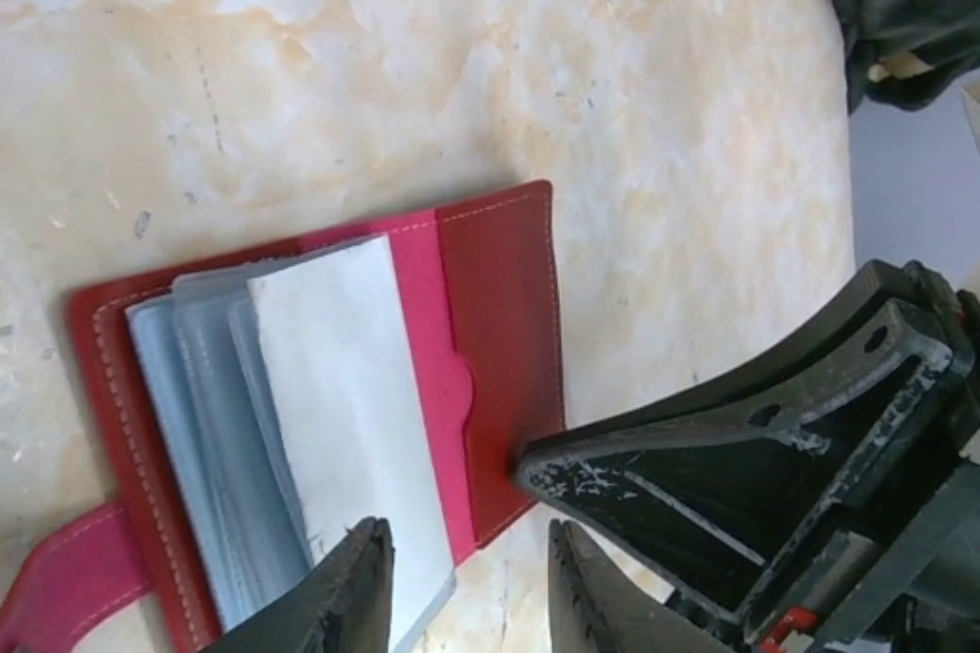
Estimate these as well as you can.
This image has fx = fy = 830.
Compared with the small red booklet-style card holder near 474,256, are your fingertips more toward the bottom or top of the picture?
bottom
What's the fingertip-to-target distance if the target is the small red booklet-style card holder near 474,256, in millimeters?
110 millimeters
